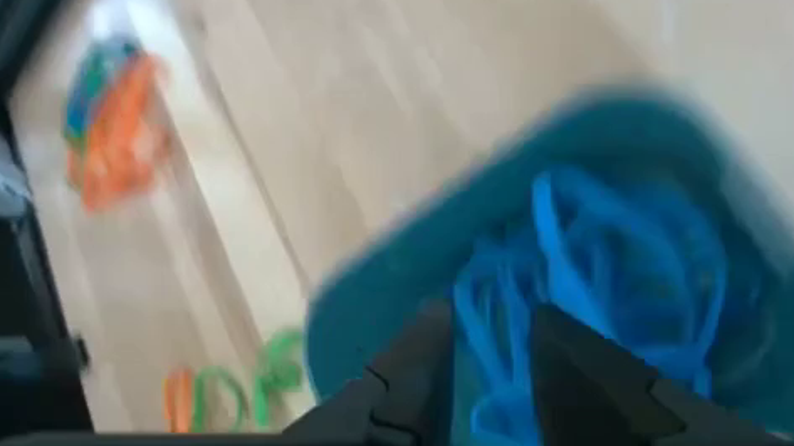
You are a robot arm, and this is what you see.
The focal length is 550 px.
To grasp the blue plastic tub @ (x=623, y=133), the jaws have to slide right.
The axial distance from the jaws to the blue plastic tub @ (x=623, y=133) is 7 centimeters.
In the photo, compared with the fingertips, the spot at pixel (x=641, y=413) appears lower.
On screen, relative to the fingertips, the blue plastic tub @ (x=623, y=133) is higher.
